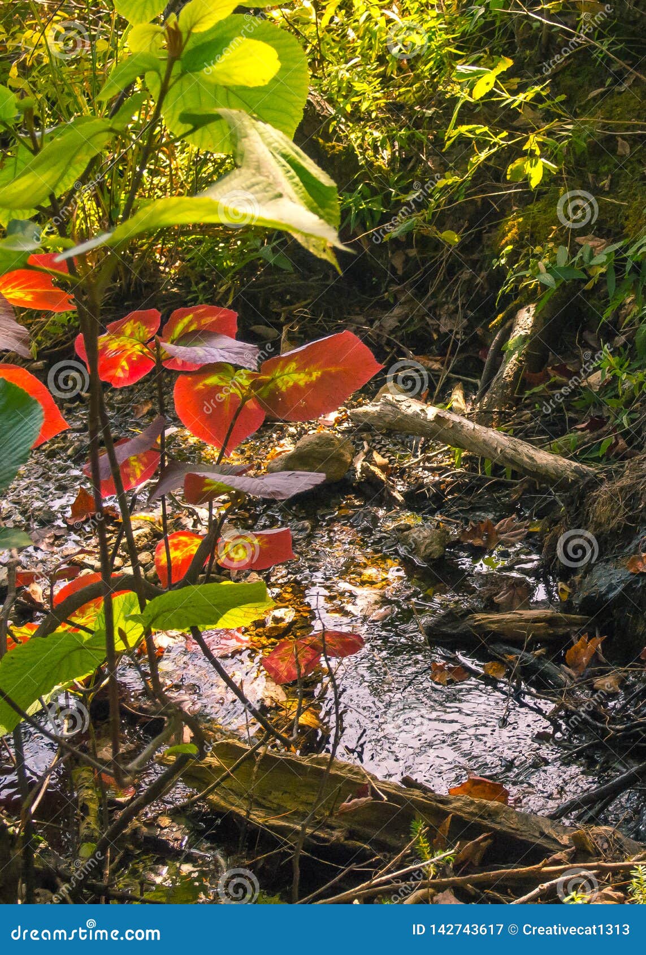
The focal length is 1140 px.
How far does the yellow leaf seen at 244,64 lie from the point of view of this shot in centimetres? A rough figure will do. Say it as you would aloud. ninety-one centimetres
How far apart, point to point, are the green leaf seen at 250,194 and the purple-tinged leaf seen at 248,484 in centimetres? A rough figure will do. Say it as you would aloud. thirty-one centimetres
How long is it, the green leaf seen at 250,194 in centimetres? A rough figure will do. Say it as you would aloud. twenty centimetres
